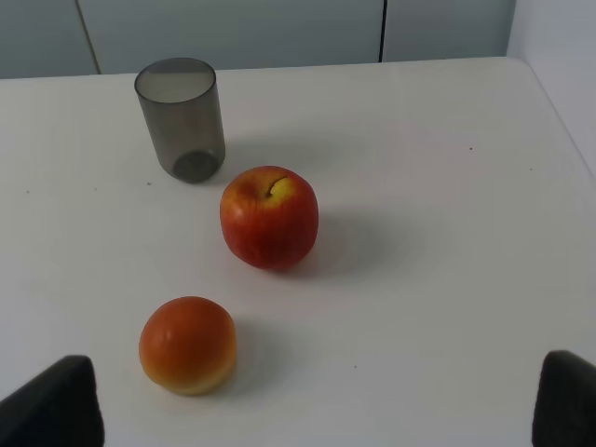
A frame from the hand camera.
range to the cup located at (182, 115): 467 mm.
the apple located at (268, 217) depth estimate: 410 mm.
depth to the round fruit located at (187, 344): 362 mm.
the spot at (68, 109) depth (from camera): 608 mm.
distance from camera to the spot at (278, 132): 575 mm.
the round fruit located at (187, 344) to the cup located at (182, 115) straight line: 199 mm.
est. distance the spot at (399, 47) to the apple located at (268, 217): 460 mm.
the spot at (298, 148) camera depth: 558 mm.
